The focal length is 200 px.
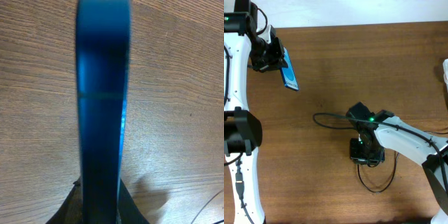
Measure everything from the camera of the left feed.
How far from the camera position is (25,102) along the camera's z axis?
196 mm

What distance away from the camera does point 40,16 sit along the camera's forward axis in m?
0.176

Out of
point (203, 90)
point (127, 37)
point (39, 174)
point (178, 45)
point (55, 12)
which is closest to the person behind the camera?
point (127, 37)

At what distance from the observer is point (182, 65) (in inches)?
10.67

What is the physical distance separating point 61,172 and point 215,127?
268 mm

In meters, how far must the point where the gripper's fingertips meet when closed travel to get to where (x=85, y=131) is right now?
0.054

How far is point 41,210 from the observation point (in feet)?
0.825

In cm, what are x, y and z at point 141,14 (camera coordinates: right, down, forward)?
(3.2, -10.6, 21.9)

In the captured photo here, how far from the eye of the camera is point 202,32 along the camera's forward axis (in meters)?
0.267

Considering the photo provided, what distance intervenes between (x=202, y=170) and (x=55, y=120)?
0.996 ft

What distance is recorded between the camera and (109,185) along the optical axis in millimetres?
59

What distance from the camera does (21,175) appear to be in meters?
0.222

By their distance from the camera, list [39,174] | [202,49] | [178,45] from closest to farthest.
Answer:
[39,174] < [178,45] < [202,49]

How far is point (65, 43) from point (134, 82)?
0.094 meters

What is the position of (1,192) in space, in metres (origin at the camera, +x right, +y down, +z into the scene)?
(-0.123, 0.090, 0.218)

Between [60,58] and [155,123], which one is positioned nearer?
[60,58]

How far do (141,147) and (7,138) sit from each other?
0.576 feet

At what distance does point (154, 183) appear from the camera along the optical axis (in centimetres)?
33.4

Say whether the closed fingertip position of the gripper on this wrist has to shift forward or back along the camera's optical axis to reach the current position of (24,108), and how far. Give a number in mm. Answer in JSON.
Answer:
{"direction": "forward", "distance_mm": 102}

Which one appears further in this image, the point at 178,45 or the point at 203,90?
the point at 203,90

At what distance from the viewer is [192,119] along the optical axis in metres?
0.319

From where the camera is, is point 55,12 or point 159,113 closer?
point 55,12

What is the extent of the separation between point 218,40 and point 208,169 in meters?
0.239

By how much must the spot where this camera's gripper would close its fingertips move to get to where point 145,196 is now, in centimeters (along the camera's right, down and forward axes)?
(6.0, 10.6, 24.0)

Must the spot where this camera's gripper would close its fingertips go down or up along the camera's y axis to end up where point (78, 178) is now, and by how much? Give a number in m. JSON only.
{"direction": "down", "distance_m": 0.051}

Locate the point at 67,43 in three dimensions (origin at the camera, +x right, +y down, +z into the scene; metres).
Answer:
(-0.043, -0.066, 0.195)

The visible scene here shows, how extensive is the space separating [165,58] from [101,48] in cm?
23.0
